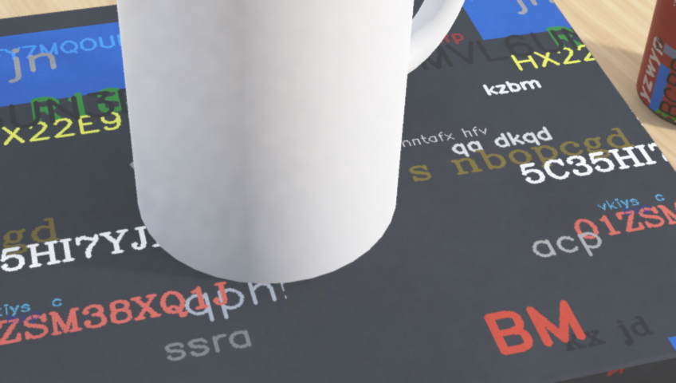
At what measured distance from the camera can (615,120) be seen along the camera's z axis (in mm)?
356

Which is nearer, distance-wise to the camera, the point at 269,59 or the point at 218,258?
the point at 269,59

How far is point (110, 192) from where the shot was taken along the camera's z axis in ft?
1.07

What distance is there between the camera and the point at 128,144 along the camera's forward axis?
1.118 ft

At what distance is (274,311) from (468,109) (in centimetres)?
9.7

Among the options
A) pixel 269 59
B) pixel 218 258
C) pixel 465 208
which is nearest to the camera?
pixel 269 59

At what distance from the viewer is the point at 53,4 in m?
0.63

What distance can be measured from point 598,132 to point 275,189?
114 millimetres

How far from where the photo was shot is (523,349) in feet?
0.95

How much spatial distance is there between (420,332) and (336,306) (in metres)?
0.02

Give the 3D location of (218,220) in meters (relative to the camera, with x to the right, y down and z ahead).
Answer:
(-0.028, 0.007, 0.291)

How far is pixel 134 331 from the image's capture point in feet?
0.95

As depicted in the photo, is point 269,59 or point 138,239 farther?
point 138,239

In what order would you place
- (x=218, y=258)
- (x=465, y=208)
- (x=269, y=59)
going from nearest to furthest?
(x=269, y=59) < (x=218, y=258) < (x=465, y=208)

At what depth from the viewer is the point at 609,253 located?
315 mm

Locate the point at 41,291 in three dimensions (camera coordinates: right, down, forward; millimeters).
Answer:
(-73, 24, 299)

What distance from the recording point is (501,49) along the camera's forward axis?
38.0cm

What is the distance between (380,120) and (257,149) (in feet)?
0.10

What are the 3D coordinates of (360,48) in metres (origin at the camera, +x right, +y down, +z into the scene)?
(0.005, -0.031, 0.265)

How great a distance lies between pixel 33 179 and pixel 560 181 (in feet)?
0.47

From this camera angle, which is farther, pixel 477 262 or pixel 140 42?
pixel 477 262

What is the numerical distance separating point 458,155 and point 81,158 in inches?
4.11

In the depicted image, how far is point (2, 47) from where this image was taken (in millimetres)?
373
